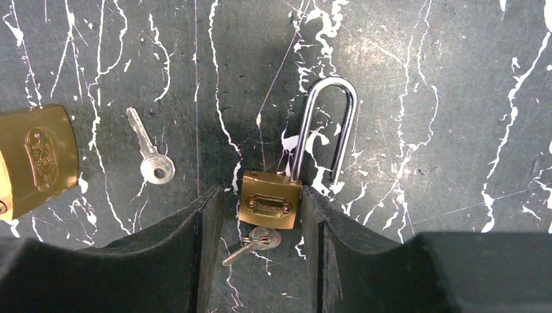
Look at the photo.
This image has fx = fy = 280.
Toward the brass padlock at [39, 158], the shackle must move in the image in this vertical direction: down.
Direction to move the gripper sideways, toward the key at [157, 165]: left.
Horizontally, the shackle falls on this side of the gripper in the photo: right
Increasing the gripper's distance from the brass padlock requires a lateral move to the right.
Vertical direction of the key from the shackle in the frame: down
